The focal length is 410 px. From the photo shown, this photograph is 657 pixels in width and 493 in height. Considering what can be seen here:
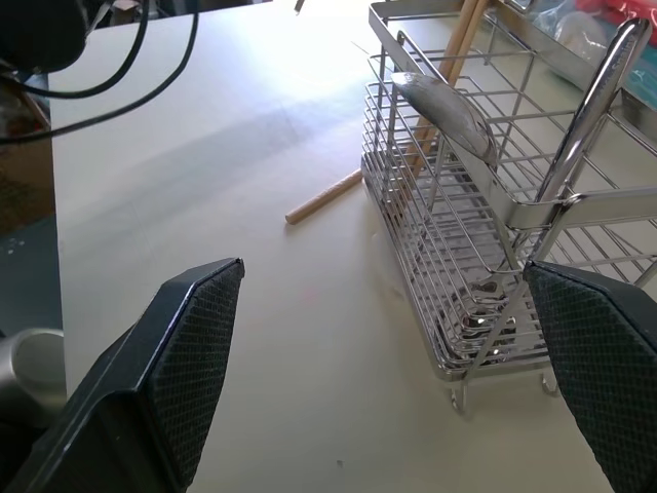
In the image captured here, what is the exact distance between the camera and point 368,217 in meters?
0.337

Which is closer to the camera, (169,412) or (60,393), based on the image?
(169,412)

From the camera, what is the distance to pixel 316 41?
23.16 inches

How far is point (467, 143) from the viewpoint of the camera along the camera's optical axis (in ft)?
0.465

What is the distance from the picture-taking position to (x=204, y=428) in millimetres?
76

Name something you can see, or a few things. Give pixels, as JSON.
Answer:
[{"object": "metal spoon", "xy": [443, 110]}]

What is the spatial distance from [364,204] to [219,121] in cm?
20.1

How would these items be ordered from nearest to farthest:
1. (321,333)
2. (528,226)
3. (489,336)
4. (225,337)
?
(225,337) < (528,226) < (489,336) < (321,333)

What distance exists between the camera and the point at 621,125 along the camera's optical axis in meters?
0.172

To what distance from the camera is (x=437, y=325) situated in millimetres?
242

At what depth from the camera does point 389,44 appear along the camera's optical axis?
0.242 metres

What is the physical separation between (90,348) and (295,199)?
0.618ft

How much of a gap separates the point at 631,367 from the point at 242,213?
30.3 cm

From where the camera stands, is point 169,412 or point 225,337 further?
point 225,337

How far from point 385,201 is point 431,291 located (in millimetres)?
88

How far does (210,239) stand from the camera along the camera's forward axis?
32.0 centimetres

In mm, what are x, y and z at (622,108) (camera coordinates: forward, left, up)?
(173, -129, 60)

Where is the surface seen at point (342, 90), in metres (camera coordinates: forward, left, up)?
(0.486, -0.023, 0.186)
